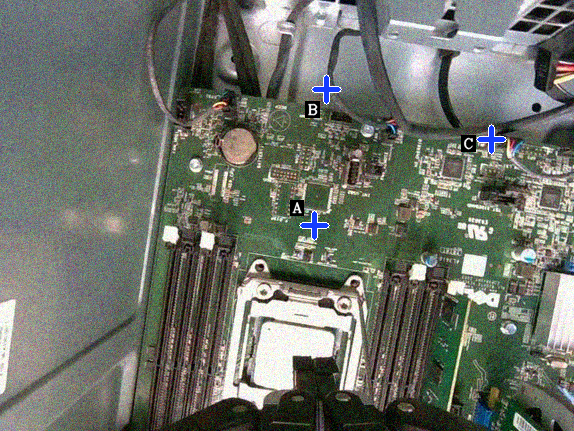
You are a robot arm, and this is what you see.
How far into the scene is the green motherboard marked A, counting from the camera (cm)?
20.6
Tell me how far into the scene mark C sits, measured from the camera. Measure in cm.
20.1
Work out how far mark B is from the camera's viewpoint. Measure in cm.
21.7
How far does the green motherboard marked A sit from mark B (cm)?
8.5
